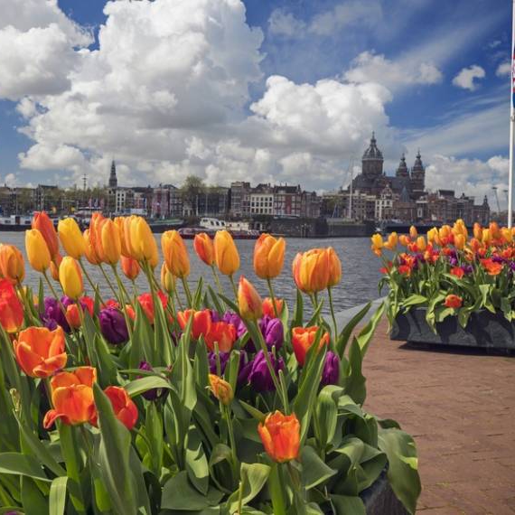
Query: For my lab report, what is the width of the orange and yellow tulip at column 41, row 351 in millimeters? A rough figure will do.
Result: 52 millimeters wide.
